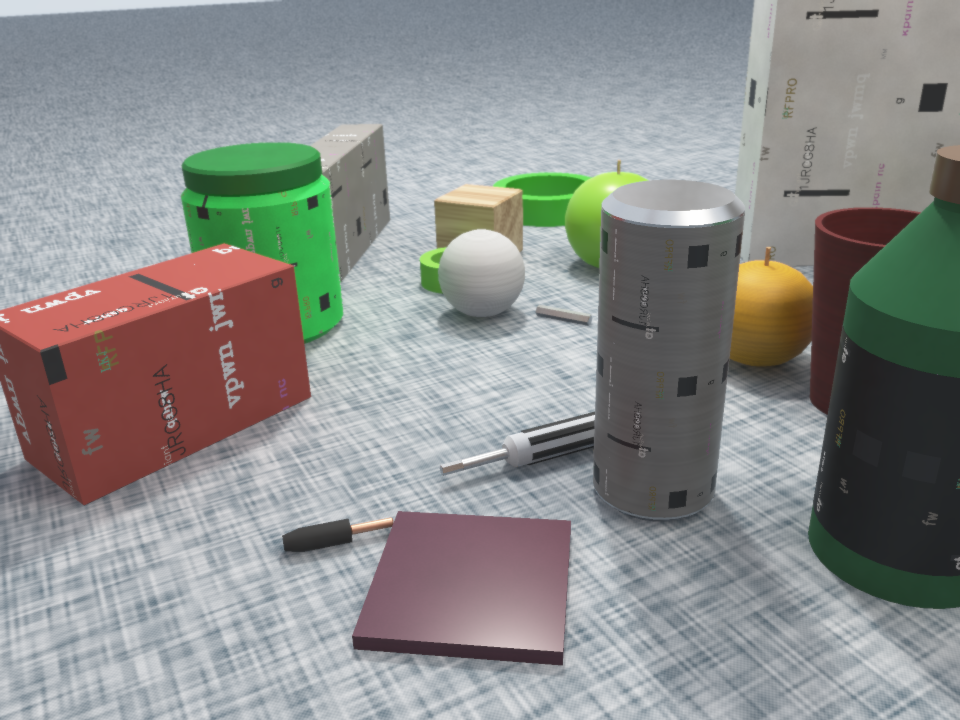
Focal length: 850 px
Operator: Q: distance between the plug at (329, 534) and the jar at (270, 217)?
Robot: 216 millimeters
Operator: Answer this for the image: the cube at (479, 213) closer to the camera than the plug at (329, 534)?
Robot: no
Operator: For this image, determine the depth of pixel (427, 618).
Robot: Somewhere near 301 millimeters.
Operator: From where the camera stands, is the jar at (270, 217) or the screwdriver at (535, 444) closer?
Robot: That would be the screwdriver.
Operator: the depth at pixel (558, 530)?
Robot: Approximately 344 millimeters.
